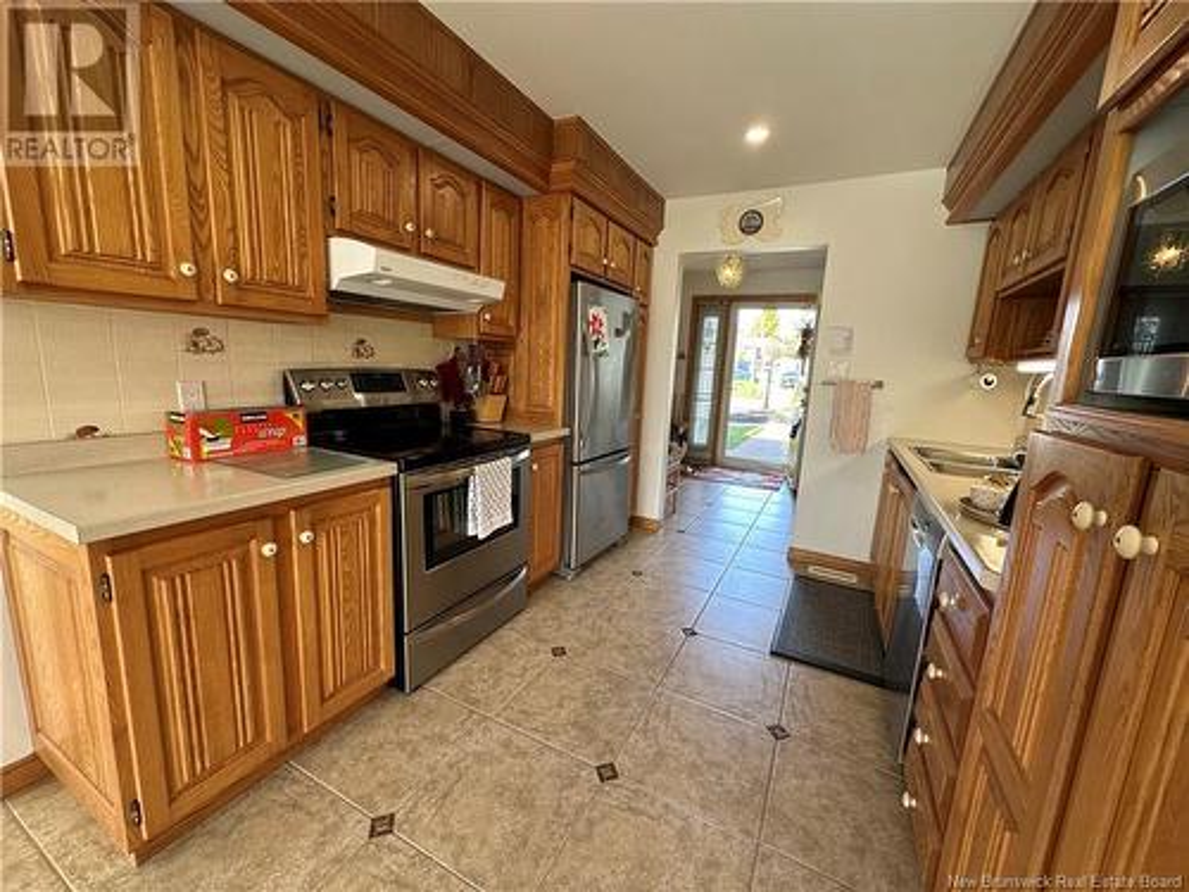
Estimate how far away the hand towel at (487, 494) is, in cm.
210.9
